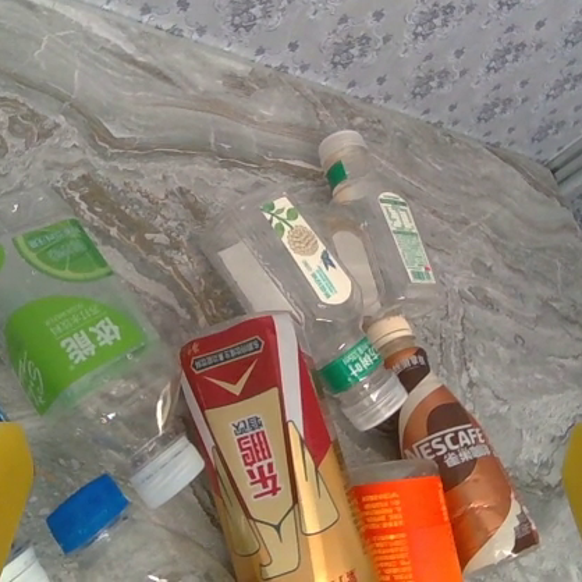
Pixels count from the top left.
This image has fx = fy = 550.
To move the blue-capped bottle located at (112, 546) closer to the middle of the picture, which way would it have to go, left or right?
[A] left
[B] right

B

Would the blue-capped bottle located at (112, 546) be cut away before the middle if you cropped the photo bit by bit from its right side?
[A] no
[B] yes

A

